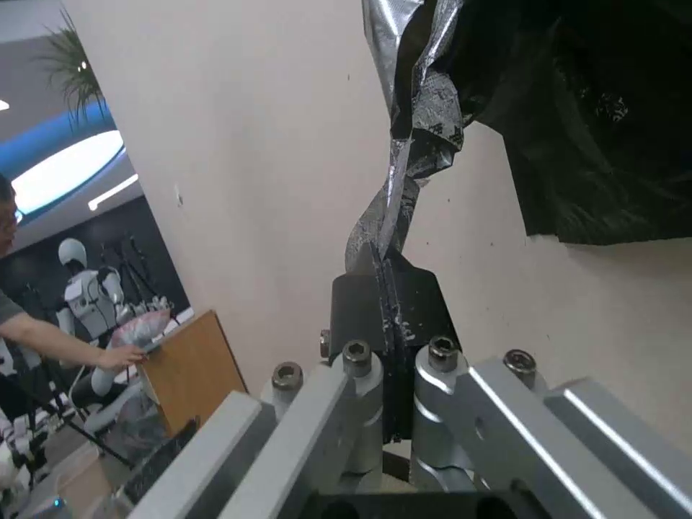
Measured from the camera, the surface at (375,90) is 54.0 cm away.
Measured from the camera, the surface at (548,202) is 39.8 cm away.
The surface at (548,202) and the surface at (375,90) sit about 27.6 cm from each other.
